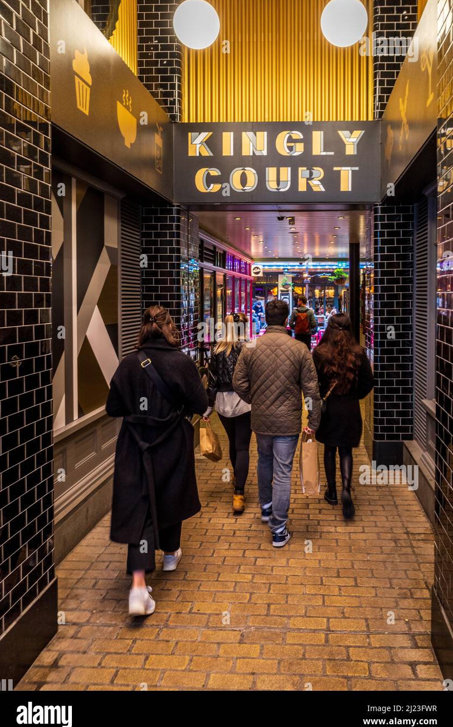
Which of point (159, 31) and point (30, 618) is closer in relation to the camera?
point (30, 618)

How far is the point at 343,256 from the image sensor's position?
2047 centimetres

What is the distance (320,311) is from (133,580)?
22655 mm

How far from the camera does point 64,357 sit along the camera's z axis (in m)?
4.69

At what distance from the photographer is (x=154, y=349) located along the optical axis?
12.2 ft

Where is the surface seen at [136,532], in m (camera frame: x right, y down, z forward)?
(-0.53, 1.00, 3.62)

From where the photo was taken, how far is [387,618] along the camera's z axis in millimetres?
3576

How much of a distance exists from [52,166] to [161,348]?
168cm

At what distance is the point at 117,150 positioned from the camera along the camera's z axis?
4924 mm

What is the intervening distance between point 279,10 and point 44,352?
599 centimetres

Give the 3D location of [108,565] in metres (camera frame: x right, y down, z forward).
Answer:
(-0.84, 1.43, 4.36)

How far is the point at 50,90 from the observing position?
134 inches

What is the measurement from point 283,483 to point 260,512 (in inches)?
39.4

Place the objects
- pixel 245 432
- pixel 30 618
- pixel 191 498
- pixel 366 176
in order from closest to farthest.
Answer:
1. pixel 30 618
2. pixel 191 498
3. pixel 245 432
4. pixel 366 176

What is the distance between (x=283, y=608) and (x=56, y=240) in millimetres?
2944

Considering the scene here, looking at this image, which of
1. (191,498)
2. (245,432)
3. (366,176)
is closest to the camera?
(191,498)

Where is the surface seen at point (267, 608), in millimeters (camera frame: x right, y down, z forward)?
(249, 1479, 3721)

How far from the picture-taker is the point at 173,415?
12.2 ft

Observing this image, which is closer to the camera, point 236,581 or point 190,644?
point 190,644

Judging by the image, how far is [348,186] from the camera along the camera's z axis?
6.86 meters

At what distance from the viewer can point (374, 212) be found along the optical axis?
6.87 meters

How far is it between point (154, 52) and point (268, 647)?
6325 mm
